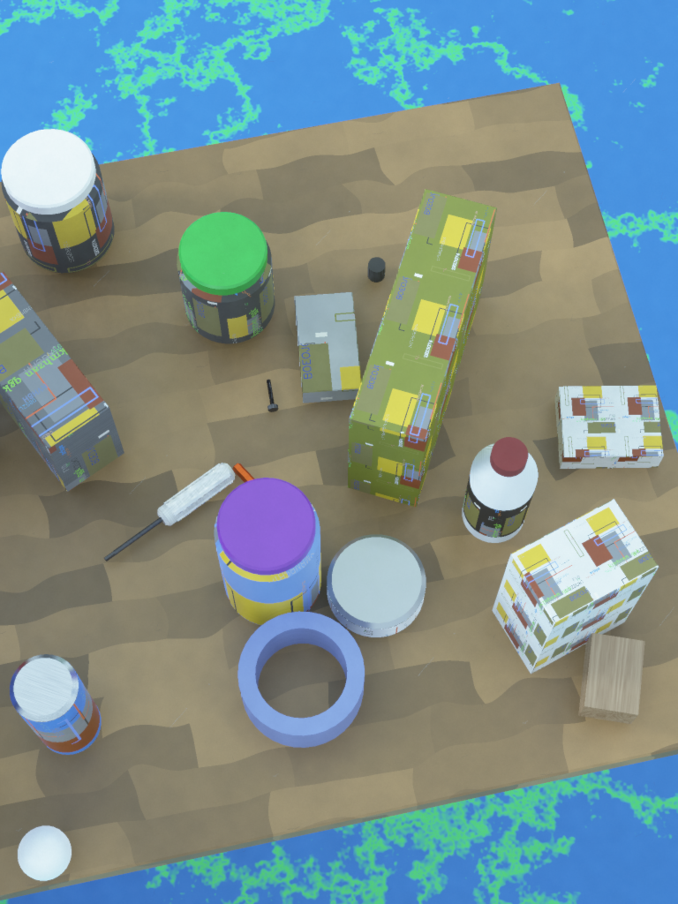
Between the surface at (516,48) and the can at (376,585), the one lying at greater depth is the surface at (516,48).
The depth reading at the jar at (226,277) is 135 cm.
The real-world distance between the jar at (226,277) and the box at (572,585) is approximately 41 cm.
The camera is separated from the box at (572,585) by 120 cm.
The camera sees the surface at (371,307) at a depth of 146 cm.
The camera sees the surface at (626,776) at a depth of 202 cm.
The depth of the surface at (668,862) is 198 cm.
